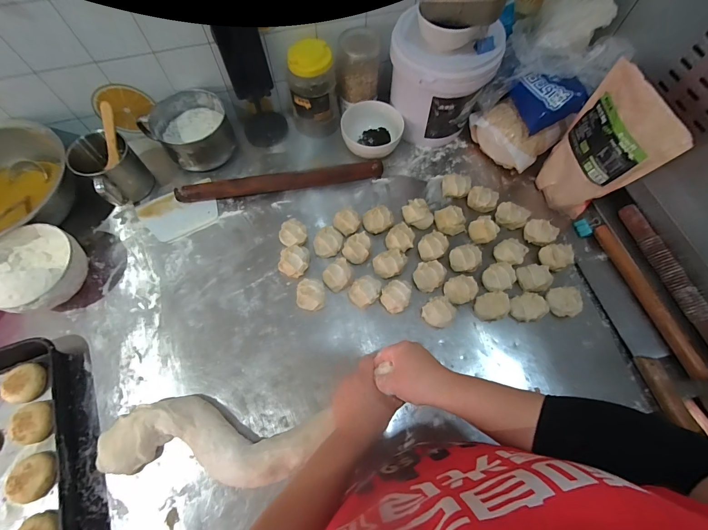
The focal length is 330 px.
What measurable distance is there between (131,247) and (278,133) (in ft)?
1.285

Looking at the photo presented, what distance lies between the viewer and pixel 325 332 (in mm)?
581

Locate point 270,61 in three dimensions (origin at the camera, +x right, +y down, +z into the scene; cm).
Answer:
(-17.4, -42.3, 69.0)

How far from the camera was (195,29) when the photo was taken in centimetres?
60.7

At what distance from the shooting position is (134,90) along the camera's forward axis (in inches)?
26.56

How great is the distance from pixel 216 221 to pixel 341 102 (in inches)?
15.60

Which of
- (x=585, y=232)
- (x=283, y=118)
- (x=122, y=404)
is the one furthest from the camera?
(x=283, y=118)

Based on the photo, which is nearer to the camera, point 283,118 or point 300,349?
point 300,349

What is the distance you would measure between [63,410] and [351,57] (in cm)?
79.4

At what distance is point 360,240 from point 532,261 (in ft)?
1.151

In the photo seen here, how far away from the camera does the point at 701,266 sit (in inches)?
23.09

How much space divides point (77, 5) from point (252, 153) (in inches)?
13.76

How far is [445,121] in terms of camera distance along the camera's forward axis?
0.698 metres

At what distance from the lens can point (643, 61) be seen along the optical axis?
1.946ft

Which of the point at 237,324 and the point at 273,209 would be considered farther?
the point at 273,209

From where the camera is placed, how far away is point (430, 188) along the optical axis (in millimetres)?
723

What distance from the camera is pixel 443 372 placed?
400 mm

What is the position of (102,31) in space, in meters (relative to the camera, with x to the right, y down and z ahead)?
(-0.432, -0.402, 0.570)

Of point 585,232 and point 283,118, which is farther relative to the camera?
point 283,118

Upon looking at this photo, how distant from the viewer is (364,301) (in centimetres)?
58.4

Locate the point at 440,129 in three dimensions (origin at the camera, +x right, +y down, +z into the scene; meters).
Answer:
(0.186, -0.293, 0.714)

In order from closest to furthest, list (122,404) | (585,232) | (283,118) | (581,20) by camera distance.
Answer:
(122,404) → (581,20) → (585,232) → (283,118)

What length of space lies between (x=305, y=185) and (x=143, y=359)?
1.447 feet
